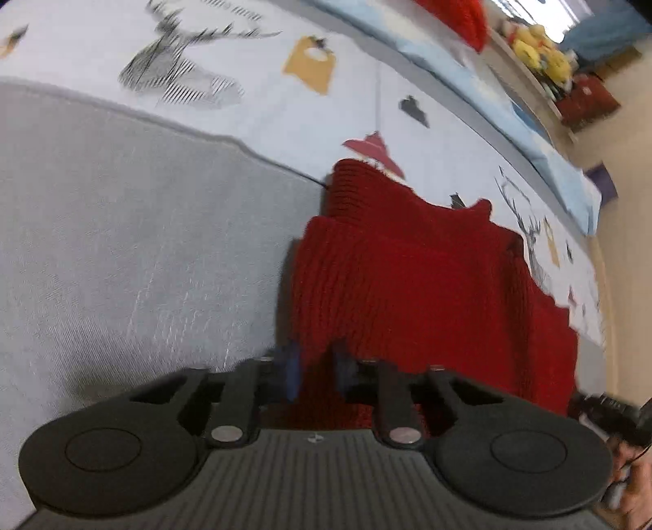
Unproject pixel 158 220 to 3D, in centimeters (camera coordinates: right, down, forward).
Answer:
(-10.5, -3.3, 17.7)

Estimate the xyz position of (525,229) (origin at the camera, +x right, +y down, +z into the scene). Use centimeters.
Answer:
(38.4, -7.9, 47.1)

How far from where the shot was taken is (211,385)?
8.7 centimetres

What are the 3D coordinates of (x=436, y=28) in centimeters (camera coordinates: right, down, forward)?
(28.3, -59.2, 52.3)

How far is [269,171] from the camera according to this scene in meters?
0.231

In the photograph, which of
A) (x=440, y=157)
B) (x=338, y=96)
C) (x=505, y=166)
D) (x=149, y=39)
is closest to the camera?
(x=149, y=39)

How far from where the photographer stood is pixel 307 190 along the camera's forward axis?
243 millimetres

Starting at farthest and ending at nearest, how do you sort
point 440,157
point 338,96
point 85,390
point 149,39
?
1. point 440,157
2. point 338,96
3. point 149,39
4. point 85,390

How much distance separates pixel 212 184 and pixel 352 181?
10.1cm

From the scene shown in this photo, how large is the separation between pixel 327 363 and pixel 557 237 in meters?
0.750

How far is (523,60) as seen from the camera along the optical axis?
867 mm

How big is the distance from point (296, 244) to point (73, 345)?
0.168 metres

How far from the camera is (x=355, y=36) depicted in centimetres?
40.5

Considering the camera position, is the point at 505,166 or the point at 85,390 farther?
the point at 505,166

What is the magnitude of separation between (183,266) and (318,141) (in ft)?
0.561

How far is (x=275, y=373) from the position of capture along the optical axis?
101 millimetres

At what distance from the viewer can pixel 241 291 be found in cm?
19.2

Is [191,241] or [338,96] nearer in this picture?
[191,241]

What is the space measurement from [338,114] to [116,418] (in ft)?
1.062

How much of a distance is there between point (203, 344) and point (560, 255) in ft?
2.502

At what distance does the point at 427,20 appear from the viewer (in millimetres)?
509

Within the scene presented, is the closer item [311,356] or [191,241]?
[311,356]

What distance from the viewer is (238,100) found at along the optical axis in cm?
23.8
